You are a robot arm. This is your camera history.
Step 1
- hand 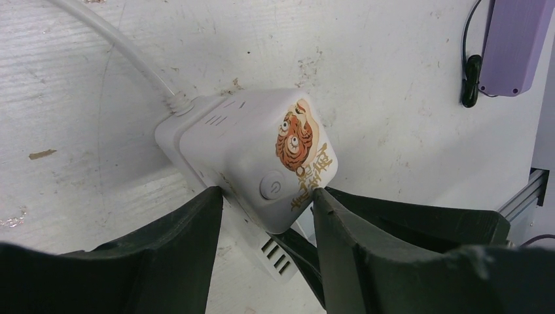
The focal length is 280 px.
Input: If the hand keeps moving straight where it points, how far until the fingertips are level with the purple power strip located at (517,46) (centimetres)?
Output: about 24.4 cm
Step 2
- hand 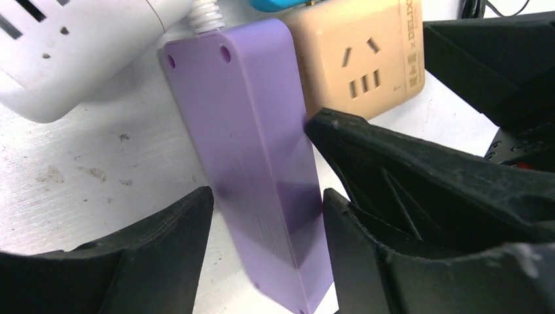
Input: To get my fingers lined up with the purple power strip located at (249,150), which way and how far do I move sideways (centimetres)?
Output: left: 0.6 cm
